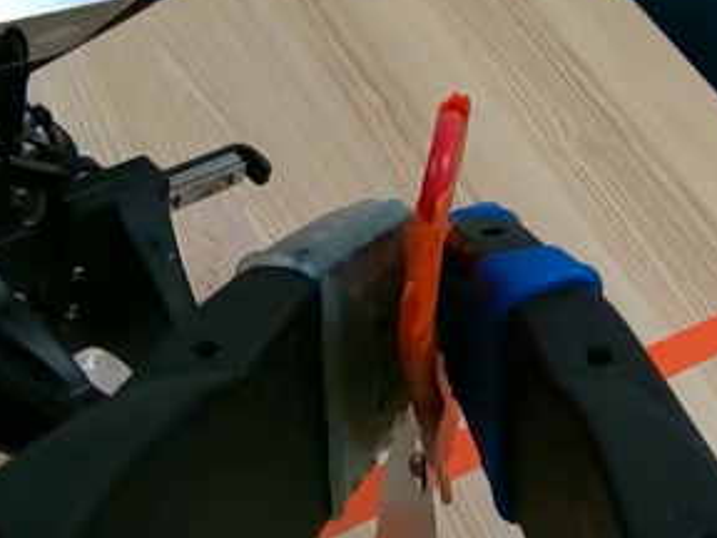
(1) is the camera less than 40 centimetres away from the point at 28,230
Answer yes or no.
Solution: yes
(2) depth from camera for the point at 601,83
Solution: about 60.4 centimetres
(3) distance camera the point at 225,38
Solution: about 58.3 centimetres
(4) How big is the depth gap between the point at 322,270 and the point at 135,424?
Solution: about 2.6 centimetres
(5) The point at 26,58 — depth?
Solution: about 24.1 centimetres
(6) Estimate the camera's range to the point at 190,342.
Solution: about 9.4 centimetres
